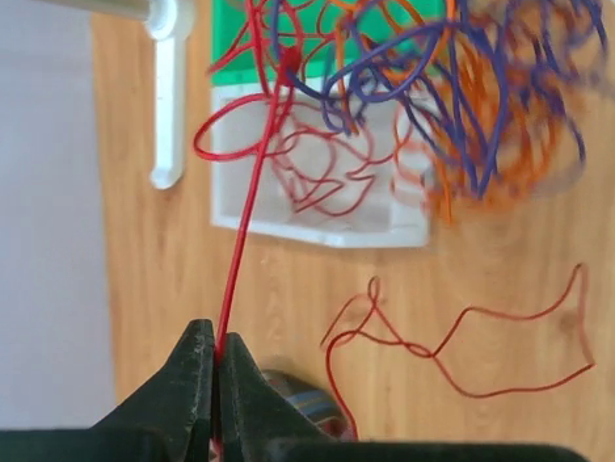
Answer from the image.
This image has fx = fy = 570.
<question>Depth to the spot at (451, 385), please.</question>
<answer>18.3 in</answer>
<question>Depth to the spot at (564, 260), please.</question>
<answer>15.9 in</answer>
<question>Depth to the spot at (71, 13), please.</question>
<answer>28.0 in</answer>
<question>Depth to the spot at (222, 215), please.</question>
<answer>19.6 in</answer>
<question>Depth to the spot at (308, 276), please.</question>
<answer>21.4 in</answer>
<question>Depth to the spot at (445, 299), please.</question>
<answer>18.1 in</answer>
